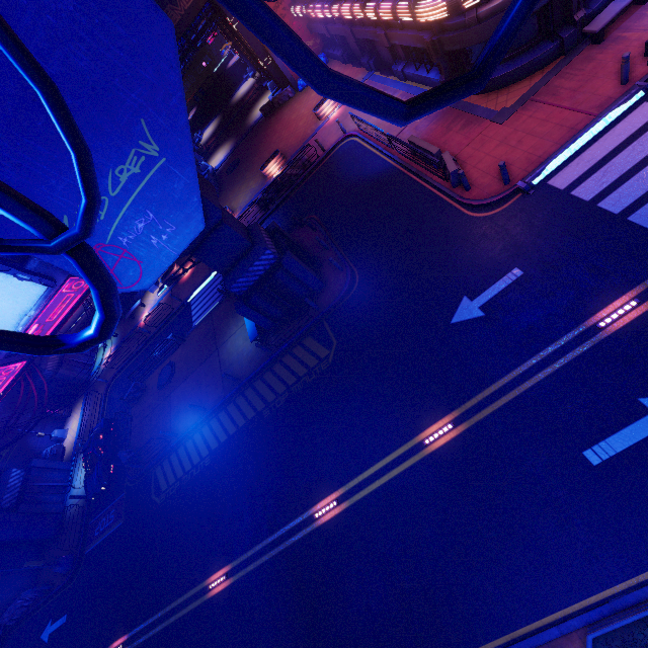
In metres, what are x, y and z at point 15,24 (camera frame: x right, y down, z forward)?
(-6.27, -6.08, 6.59)

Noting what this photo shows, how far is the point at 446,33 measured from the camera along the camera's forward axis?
1473cm

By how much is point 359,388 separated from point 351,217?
1016cm

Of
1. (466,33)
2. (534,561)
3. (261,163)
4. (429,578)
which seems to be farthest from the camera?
(261,163)

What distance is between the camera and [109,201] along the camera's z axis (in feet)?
30.2

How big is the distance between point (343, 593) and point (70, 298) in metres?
13.8

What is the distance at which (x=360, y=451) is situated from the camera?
40.1 ft

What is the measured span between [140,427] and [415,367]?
20236 mm

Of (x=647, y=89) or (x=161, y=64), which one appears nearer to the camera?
(x=161, y=64)

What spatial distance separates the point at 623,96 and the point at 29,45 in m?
17.7

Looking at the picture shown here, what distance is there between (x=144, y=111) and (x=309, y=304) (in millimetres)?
9855

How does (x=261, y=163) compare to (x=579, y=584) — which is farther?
(x=261, y=163)

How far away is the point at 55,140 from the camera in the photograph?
795 cm

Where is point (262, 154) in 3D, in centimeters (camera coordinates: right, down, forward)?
(-574, -1590, 3038)

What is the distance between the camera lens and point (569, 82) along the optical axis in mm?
13234

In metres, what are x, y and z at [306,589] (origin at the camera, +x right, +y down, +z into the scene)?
(-0.62, 9.26, 11.29)

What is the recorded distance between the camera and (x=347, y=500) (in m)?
11.7

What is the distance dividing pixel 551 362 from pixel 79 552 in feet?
93.3

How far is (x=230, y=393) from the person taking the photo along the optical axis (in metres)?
18.2

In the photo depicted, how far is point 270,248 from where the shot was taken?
15.5m

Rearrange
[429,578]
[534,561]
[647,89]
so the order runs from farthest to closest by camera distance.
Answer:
[647,89] → [429,578] → [534,561]

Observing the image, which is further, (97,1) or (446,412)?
(446,412)

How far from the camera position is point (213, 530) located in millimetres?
15008
